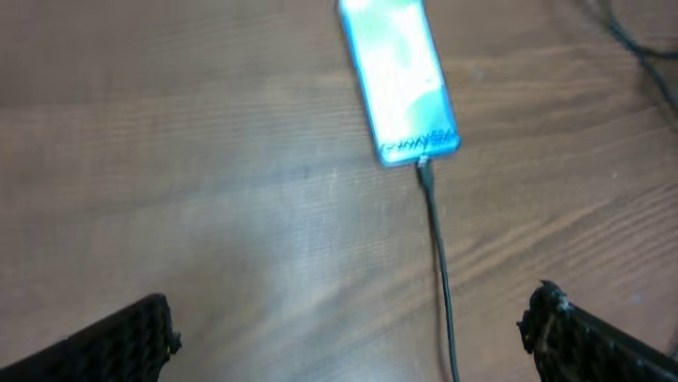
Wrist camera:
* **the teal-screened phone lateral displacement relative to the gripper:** right: 5.1cm
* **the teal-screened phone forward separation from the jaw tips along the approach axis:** 23.5cm
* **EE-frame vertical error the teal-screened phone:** up: 2.9cm
